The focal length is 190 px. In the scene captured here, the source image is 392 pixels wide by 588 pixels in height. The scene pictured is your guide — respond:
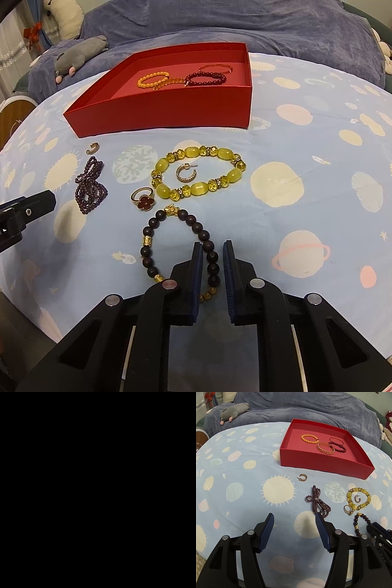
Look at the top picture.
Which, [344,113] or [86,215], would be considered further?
[344,113]

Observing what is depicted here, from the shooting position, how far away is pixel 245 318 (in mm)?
59

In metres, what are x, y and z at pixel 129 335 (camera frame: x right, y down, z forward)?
(-0.029, 0.056, 0.058)

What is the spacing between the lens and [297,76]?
0.865ft

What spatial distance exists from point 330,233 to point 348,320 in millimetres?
71

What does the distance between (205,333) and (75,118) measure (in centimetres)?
27.3

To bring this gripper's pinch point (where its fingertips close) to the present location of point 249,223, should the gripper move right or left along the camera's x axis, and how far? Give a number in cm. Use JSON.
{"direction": "right", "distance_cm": 2.6}

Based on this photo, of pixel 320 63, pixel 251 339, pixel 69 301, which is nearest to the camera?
pixel 251 339

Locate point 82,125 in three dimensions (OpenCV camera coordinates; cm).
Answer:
(-15.7, -9.6, 20.8)

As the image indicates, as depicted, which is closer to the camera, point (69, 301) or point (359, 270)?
point (359, 270)

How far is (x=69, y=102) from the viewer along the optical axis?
34.3 centimetres

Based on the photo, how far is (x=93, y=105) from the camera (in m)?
0.178

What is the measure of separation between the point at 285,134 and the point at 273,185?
71mm

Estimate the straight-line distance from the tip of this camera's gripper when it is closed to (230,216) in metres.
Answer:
0.030

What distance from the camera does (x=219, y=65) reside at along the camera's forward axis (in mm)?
296

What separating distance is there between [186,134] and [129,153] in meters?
0.064

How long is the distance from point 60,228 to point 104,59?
105.6 centimetres

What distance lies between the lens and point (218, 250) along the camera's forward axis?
12.3 cm

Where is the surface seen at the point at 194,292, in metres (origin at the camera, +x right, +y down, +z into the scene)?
(-0.001, 0.041, 0.072)

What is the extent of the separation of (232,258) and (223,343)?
5.9cm

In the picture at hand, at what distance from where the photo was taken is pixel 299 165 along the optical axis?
15.1cm

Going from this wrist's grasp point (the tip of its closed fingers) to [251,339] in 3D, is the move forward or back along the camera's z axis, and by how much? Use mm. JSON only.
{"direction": "back", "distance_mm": 40}

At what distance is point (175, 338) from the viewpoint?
9.4cm

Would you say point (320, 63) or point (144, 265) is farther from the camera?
point (320, 63)

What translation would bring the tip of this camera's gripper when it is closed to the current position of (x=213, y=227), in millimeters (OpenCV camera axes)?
(-1, -19, 6)

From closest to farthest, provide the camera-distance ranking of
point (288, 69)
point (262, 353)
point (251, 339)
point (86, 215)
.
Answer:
point (262, 353)
point (251, 339)
point (86, 215)
point (288, 69)

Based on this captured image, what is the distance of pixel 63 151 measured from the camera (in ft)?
0.729
